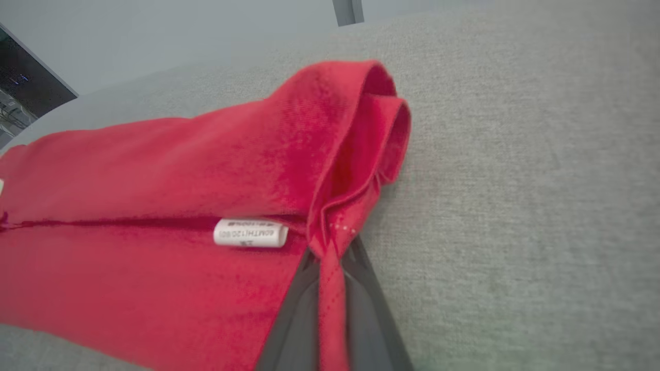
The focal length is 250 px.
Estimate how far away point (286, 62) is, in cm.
22.5
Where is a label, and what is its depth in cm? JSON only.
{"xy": [250, 233], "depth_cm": 9.6}
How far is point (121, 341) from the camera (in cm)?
10.0
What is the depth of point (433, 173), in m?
0.11
